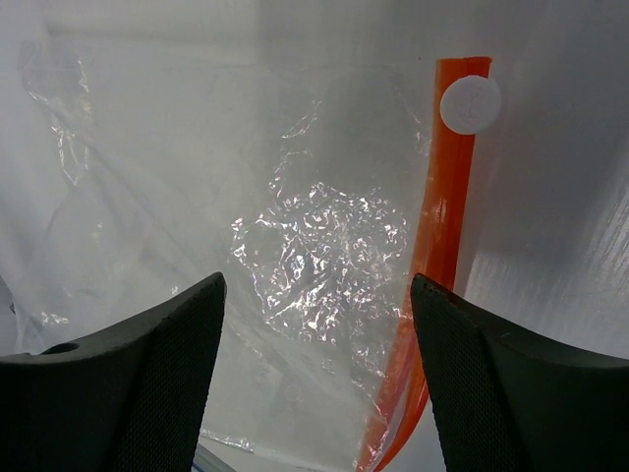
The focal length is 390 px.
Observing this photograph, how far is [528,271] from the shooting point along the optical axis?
5.71 inches

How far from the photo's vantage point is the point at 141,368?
0.264 ft

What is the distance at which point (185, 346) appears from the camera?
10.5cm

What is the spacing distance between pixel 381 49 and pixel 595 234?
0.101 metres

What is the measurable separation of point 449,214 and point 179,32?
160 millimetres

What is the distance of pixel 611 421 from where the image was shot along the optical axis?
4.9 centimetres

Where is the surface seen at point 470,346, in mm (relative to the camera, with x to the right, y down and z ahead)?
(38, 28, 88)

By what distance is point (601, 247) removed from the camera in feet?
0.421

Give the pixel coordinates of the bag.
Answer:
(314, 256)

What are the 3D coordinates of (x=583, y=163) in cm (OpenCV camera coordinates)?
(9.0, -2.1, 12.0)

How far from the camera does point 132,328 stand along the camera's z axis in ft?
0.297

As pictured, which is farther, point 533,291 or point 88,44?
point 88,44

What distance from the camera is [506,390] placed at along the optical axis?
0.071 m

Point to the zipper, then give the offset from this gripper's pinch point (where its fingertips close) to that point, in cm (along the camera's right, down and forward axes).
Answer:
(447, 216), offset (5.2, -2.1, -1.1)

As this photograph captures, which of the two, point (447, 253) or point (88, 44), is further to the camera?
point (88, 44)

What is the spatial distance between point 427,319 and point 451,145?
5.9cm

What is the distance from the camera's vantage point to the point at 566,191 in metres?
0.126

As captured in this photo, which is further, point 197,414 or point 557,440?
point 197,414

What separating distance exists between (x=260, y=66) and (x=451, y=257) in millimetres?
119
